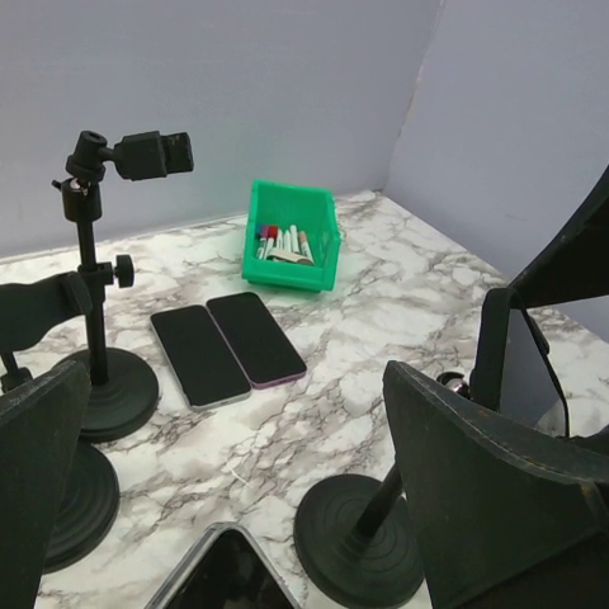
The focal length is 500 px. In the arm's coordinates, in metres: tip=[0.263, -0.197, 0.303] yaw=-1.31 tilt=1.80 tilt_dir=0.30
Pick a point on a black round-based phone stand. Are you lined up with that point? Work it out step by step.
Black round-based phone stand: pixel (89, 508)
Where the gripper would land, going straight down: (205, 567)
Offset right in the picture ≈ -0.089 m
Offset up in the picture ≈ 0.108 m
Picture right, in the arm's axes = (cos(yaw), sin(yaw)) = (cos(-1.31), sin(-1.31)) = (0.258, -0.966)
Picture up, in the arm's axes = (-sin(yaw), cos(yaw)) = (0.966, 0.258)
Move = offset right × picture right + offset up × picture up = -0.089 × (0.258, -0.966) + 0.108 × (0.966, 0.258) = (0.081, 0.114) m
Goal = tip + move = (0.263, -0.197) + (0.081, 0.114) = (0.344, -0.083) m
Length of the move = √(0.081² + 0.114²) = 0.140 m
Lined up (within 0.02 m)? 0.140 ≥ 0.02, so no
